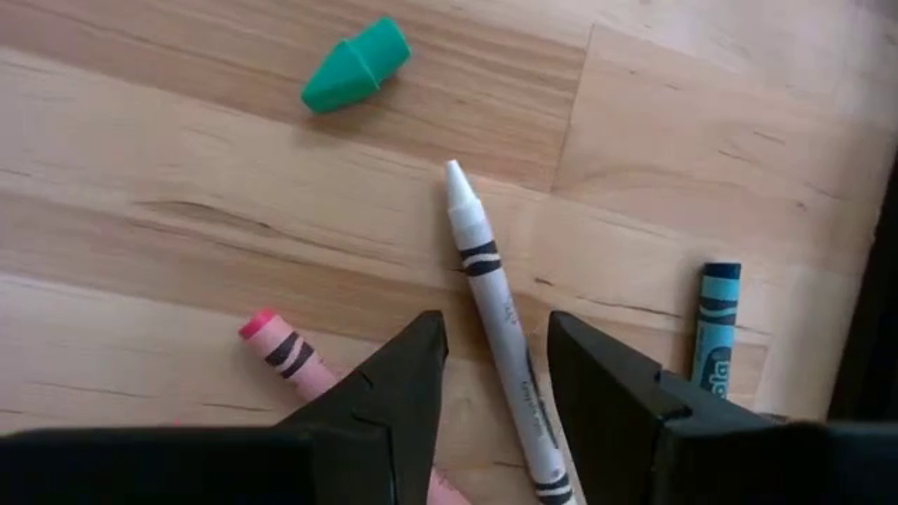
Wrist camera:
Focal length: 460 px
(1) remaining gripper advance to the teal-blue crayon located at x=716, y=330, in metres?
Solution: 0.005 m.
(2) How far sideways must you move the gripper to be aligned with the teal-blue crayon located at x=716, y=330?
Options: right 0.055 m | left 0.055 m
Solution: right 0.055 m
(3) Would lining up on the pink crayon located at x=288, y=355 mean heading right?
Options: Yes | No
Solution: No
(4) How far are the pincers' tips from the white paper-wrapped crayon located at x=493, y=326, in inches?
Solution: 0.3 in.
